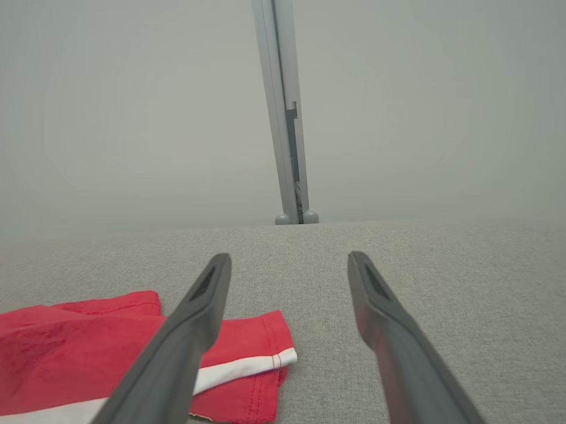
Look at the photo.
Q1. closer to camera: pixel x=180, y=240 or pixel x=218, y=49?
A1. pixel x=180, y=240

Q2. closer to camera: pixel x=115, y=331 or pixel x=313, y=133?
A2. pixel x=115, y=331

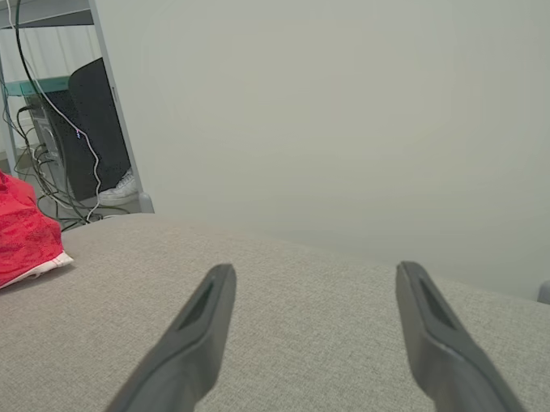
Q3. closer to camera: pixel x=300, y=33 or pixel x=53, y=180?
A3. pixel x=300, y=33

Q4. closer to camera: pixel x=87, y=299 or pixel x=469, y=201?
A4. pixel x=87, y=299

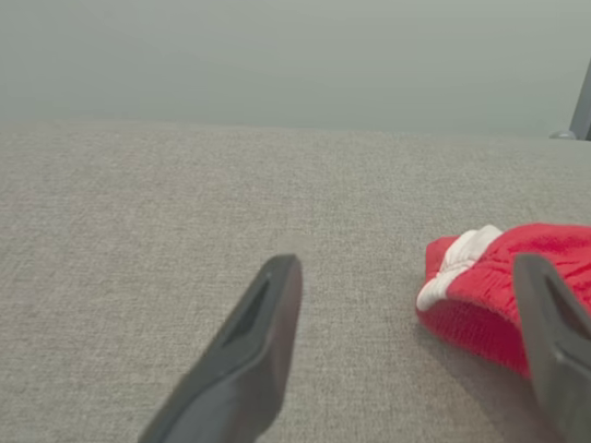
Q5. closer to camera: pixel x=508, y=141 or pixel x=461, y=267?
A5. pixel x=461, y=267

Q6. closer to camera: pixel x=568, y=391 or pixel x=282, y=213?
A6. pixel x=568, y=391

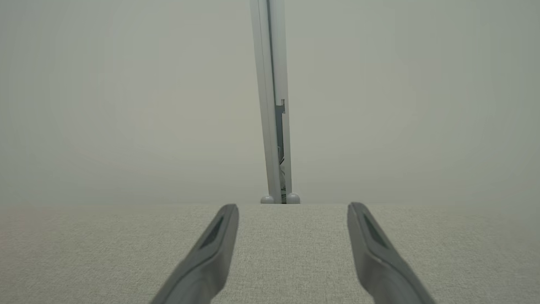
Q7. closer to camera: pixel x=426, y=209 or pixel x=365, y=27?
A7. pixel x=426, y=209

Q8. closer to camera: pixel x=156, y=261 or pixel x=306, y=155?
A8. pixel x=156, y=261

